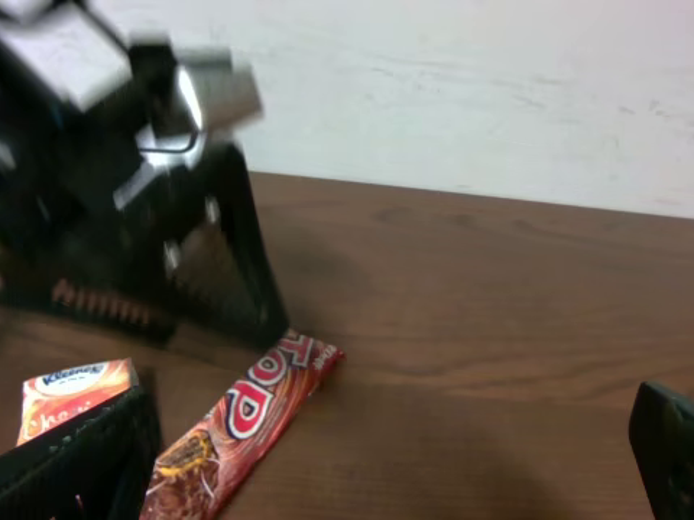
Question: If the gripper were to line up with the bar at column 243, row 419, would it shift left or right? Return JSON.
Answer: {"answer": "left"}

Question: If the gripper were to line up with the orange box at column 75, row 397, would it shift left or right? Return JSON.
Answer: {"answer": "left"}

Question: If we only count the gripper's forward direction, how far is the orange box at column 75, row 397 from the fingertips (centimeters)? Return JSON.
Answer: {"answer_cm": 12.0}

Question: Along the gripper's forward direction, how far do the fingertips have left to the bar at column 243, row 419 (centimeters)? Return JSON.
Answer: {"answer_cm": 12.8}

